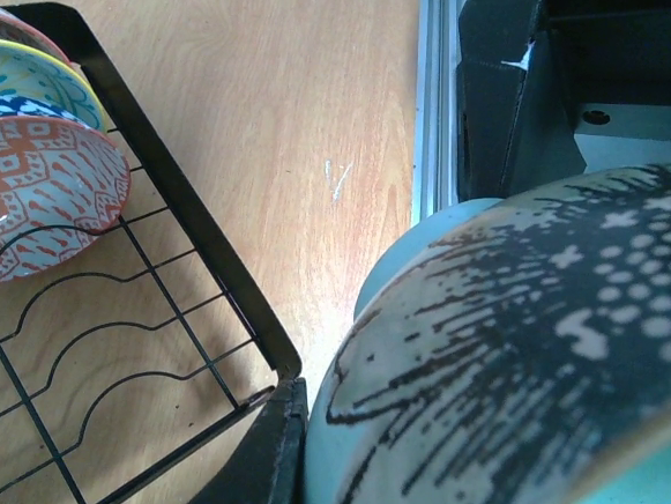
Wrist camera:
Point [171, 258] sits 0.318 meters from the camera.
The camera is separated from the yellow-centred bowl located at [20, 71] by 0.252 meters.
From the viewpoint of this photo, the pink-red bowl located at [29, 192] is 0.272 meters away.
Looking at point [271, 30] and point [606, 439], what sits nearer the lens is point [606, 439].
